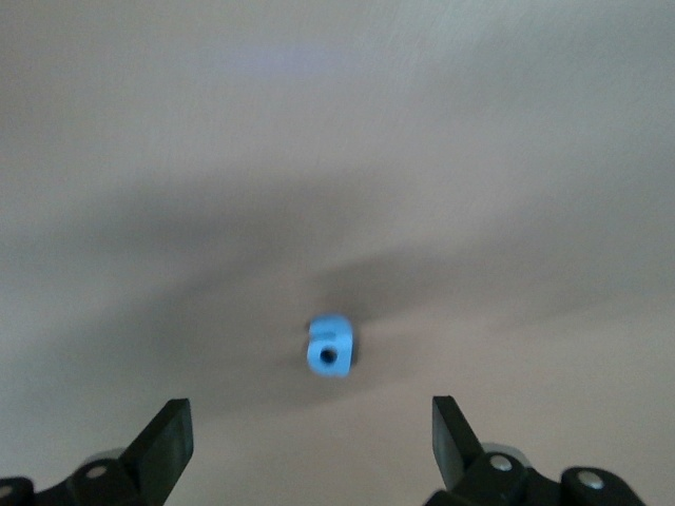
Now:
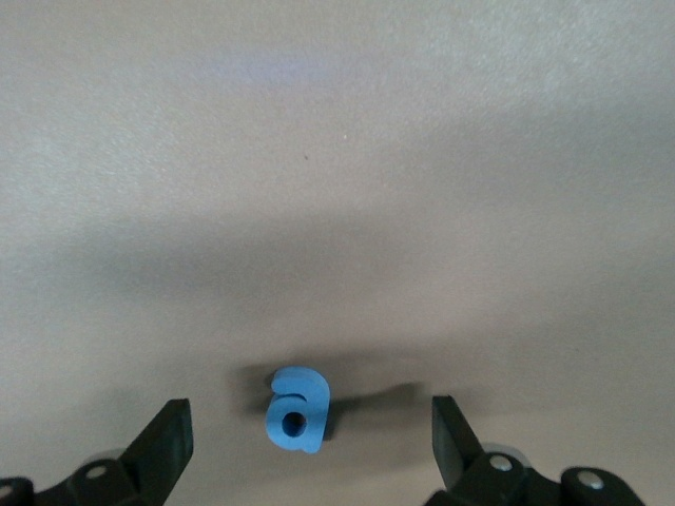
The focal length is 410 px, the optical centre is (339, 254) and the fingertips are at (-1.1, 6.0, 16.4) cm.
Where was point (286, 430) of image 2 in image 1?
[322, 362]
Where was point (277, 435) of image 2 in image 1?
[316, 367]
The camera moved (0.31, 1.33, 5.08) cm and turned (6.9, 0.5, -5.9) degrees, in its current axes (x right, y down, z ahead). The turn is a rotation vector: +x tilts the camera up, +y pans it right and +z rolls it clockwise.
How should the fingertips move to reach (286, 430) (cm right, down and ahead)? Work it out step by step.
In image 1: (322, 362)
Lens distortion: small
With the camera's turn undone = (322, 362) rotated by (-6.9, -0.5, 5.9) degrees = (304, 414)
Shift in x = 304 − 286 = 18 px
Pixels from centre = 304 − 339 = -35 px
Depth = (focal length × move right − pixels from centre × move ahead) ÷ shift = (410 × 0.31 − (-35) × 5.08) ÷ 18 = (127.1 − (-177.8)) ÷ 18 = 304.9 ÷ 18 = 16.9 cm
Right of the camera = (x − centre x) × depth ÷ focal length = (286 − 339) × 16.9 ÷ 410 = -2.2 cm
Down from the camera = (y − centre y) × depth ÷ focal length = (430 − 254) × 16.9 ÷ 410 = 7.3 cm
Offset = (right, down, depth) − fingertips = (-2.2, 7.3, 16.9) − (-1.1, 6.0, 16.4) = (-1.1, 1.3, 0.5) cm
Is that point where the fingertips would close? maybe
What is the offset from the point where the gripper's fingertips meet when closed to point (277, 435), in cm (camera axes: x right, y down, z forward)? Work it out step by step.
In image 1: (316, 367)
Lens distortion: small
With the camera's turn undone = (316, 367) rotated by (-6.9, -0.5, 5.9) degrees = (297, 419)
Shift in x = 297 − 277 = 20 px
Pixels from centre = 297 − 339 = -42 px
Depth = (focal length × move right − pixels from centre × move ahead) ÷ shift = (410 × 0.31 − (-42) × 5.08) ÷ 20 = (127.1 − (-213.36)) ÷ 20 = 340.46 ÷ 20 = 17.0 cm
Right of the camera = (x − centre x) × depth ÷ focal length = (277 − 339) × 17.0 ÷ 410 = -2.6 cm
Down from the camera = (y − centre y) × depth ÷ focal length = (435 − 254) × 17.0 ÷ 410 = 7.5 cm
Offset = (right, down, depth) − fingertips = (-2.6, 7.5, 17.0) − (-1.1, 6.0, 16.4) = (-1.5, 1.5, 0.6) cm
Is that point where the fingertips would close? maybe
